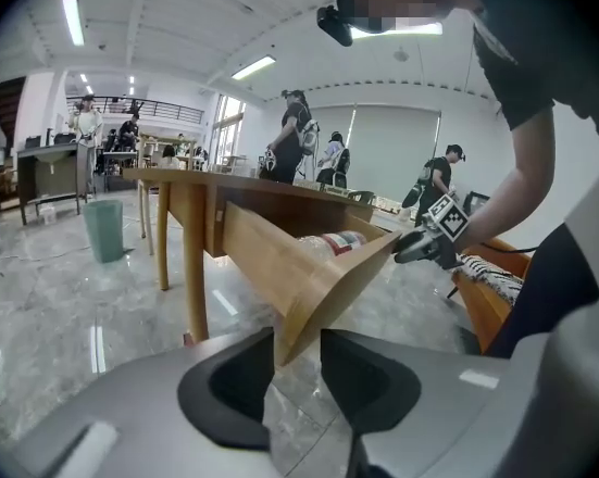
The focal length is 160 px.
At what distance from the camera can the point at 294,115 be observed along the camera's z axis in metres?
1.408

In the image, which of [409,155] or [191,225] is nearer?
[191,225]

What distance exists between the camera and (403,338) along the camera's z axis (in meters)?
0.566

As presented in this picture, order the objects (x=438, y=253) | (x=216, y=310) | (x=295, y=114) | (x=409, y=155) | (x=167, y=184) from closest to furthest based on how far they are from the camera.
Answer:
(x=438, y=253) < (x=167, y=184) < (x=216, y=310) < (x=295, y=114) < (x=409, y=155)

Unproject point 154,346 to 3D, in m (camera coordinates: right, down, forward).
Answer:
(-0.414, 0.302, 0.317)

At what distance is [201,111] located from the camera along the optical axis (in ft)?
16.679

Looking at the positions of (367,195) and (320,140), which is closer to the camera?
(367,195)

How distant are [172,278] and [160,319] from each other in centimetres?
25.2

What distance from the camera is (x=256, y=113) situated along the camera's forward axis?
4.676 m

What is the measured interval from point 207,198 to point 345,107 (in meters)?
4.405

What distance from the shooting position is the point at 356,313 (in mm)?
684

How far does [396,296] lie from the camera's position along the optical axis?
2.947 feet

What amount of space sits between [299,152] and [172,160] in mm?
2040

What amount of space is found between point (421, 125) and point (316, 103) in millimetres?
2492

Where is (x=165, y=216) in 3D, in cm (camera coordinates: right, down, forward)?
(-43.6, -7.8, 44.6)

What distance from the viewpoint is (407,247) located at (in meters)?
0.352

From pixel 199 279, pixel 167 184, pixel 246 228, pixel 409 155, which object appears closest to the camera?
pixel 246 228

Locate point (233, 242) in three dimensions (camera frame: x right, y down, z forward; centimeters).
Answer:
(-9.2, 0.5, 21.7)

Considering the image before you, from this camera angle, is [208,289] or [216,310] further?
[208,289]

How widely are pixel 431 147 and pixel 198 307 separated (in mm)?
3827

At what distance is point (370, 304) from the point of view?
0.768 meters

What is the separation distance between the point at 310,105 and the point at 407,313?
4.838m

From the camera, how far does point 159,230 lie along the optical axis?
45.3cm
